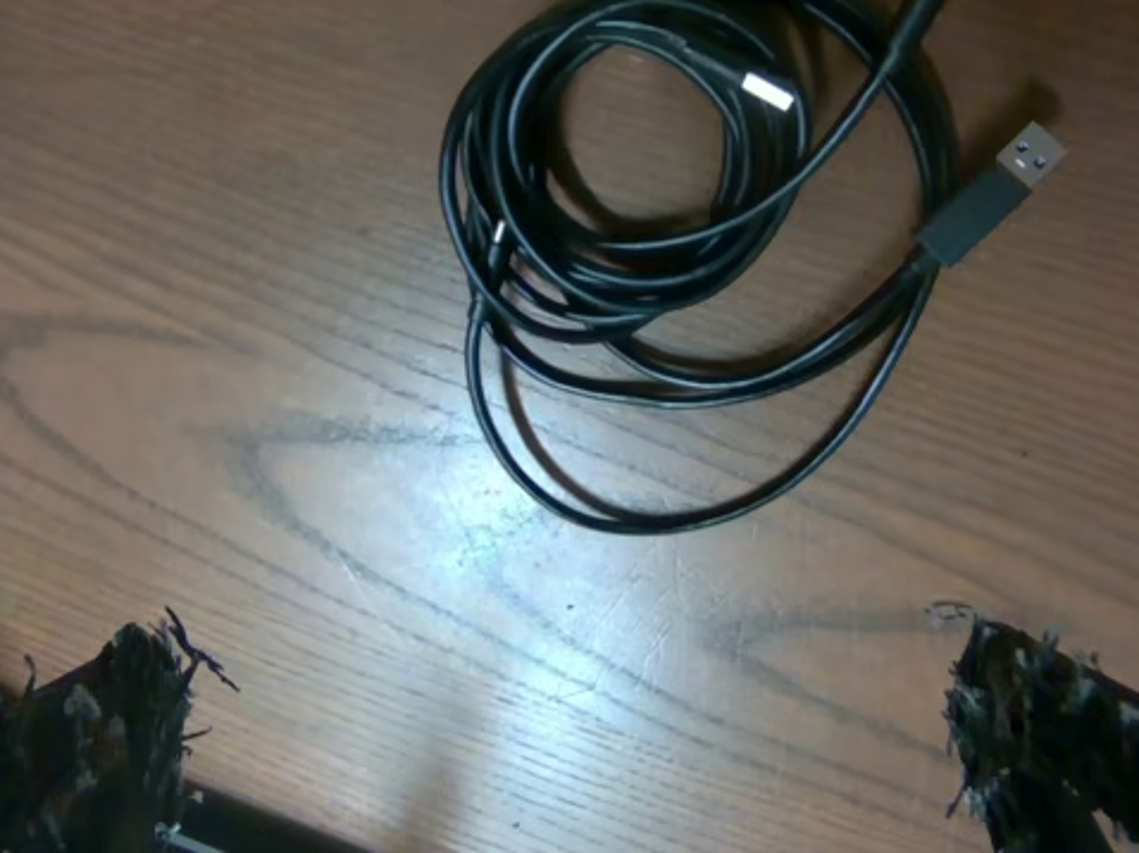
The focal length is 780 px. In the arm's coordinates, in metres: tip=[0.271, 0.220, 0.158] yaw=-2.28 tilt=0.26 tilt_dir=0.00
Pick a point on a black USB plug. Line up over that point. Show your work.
Black USB plug: at (990, 198)
Where the gripper would land: (641, 412)
Gap right in the image ≈ 0.091 m
Gap up in the image ≈ 0.068 m
Image right, in the arm's axes = (cos(yaw), sin(yaw)) = (cos(-2.28), sin(-2.28)) = (-0.651, -0.759)
Image up, in the arm's axes = (-sin(yaw), cos(yaw)) = (0.759, -0.651)
Move = gap right * image right + gap up * image up = 0.091 * (-0.651, -0.759) + 0.068 * (0.759, -0.651) = (-0.008, -0.113) m
New position = tip + move = (0.271, 0.220) + (-0.008, -0.113) = (0.263, 0.107) m
Distance to move = sqrt((-0.008)^2 + (-0.113)^2) = 0.113 m
Already lined up (within 0.02 m)? 0.113 >= 0.02, so no
